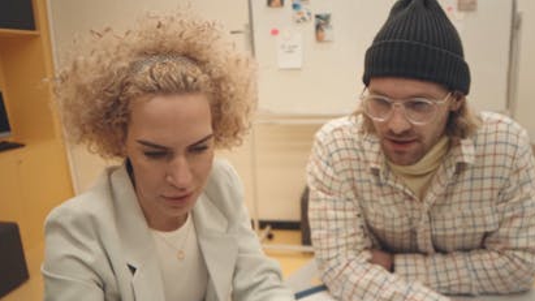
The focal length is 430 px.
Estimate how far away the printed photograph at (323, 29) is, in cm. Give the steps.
Opposite edges: (322, 13), (324, 42)
True size ~ 18.5 cm
Apparent size = sqrt((324 - 322)**2 + (42 - 13)**2) = 29 px
Depth = focal length * true size / apparent size = 430 * 18.5 / 29 = 274.3 cm
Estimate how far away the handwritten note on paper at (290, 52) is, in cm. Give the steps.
Opposite edges: (288, 30), (290, 69)
True size ~ 25.2 cm
Apparent size = sqrt((290 - 288)**2 + (69 - 30)**2) = 39 px
Depth = focal length * true size / apparent size = 430 * 25.2 / 39 = 277.8 cm
